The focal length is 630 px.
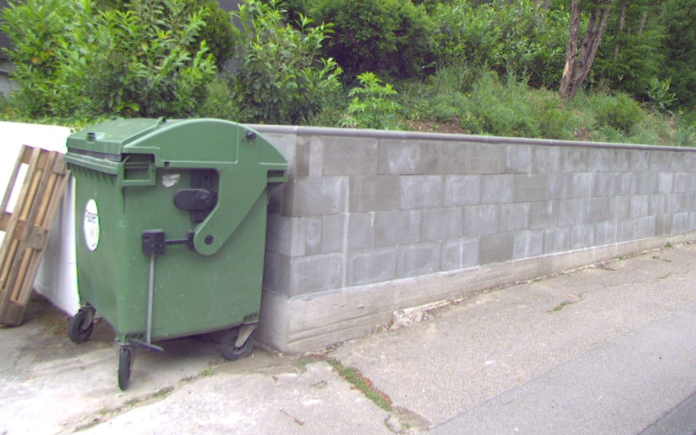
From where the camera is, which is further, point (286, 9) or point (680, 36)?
point (680, 36)

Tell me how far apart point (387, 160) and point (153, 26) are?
2.45 meters

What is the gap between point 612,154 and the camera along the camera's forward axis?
22.1ft

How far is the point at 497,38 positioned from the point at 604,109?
2216mm

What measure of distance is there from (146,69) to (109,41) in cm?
43

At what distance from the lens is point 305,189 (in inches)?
161

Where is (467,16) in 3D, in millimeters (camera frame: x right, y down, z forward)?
(2109, -3405, 10954)

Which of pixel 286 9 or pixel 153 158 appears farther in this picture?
pixel 286 9

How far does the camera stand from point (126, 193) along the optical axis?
3.36 m

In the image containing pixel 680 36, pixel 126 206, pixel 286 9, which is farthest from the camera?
pixel 680 36

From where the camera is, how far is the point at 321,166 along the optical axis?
13.7 feet

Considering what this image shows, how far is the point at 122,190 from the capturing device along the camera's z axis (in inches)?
132

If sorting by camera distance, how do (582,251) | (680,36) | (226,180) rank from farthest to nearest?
(680,36), (582,251), (226,180)

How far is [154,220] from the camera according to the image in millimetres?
3474

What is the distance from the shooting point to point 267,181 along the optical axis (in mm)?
3753

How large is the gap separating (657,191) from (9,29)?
25.5ft

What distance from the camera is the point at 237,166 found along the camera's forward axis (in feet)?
11.9

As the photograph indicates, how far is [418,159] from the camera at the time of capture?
15.7ft

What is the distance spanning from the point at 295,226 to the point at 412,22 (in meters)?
4.11

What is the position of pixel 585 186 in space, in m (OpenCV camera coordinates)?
(2.42, -0.31, 6.46)

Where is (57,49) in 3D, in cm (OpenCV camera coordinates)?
(-236, -131, 503)

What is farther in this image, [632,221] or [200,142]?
[632,221]

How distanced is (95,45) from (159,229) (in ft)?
6.02
